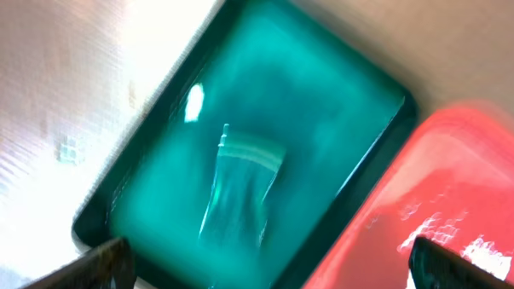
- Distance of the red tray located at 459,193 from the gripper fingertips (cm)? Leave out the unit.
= 25.4
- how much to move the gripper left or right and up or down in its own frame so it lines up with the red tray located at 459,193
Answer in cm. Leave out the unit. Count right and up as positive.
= (18.3, -8.1)
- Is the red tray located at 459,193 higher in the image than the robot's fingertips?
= yes
